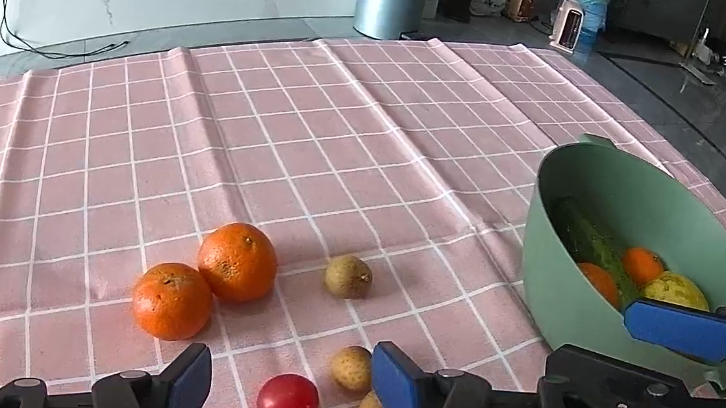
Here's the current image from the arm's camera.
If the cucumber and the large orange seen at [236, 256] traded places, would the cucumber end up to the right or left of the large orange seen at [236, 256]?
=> Left.
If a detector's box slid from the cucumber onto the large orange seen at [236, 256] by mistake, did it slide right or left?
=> Left.
